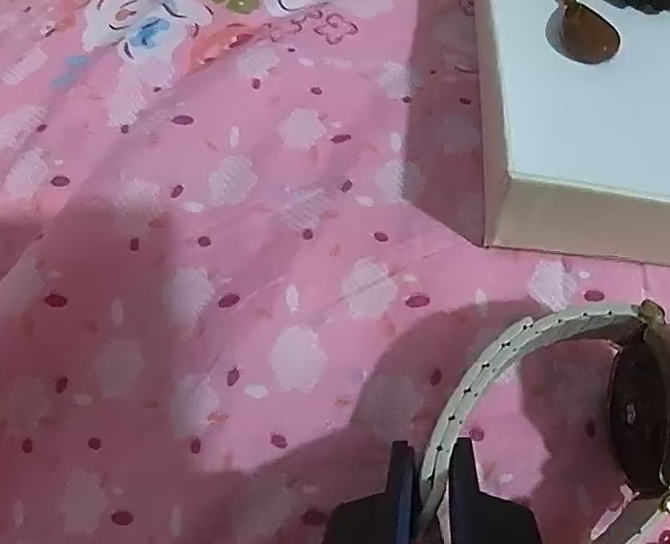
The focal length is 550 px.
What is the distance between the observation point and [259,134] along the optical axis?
0.17m

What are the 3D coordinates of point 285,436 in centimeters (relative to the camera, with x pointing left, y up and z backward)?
(1.3, -4.0, -13.2)

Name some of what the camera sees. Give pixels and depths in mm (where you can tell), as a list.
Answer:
- watch (662,417): 108 mm
- black cord (586,36)

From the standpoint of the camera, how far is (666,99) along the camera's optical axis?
185mm

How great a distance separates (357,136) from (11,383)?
0.421 ft

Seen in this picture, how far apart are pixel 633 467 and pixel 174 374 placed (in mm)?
121

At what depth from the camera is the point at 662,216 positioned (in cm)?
12.8

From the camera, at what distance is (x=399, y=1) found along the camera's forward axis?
0.21 metres

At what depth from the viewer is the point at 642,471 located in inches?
4.44

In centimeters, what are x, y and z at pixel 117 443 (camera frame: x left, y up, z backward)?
(5.9, -4.3, -13.3)

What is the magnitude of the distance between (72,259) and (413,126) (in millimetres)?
115

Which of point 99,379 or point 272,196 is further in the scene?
point 272,196

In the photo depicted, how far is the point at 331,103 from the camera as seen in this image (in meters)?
0.18

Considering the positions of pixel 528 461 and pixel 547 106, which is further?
pixel 547 106

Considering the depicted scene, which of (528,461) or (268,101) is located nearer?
(528,461)

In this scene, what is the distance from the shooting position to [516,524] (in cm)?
8.2

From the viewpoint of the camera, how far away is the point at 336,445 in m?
0.13

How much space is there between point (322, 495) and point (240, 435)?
0.083 feet
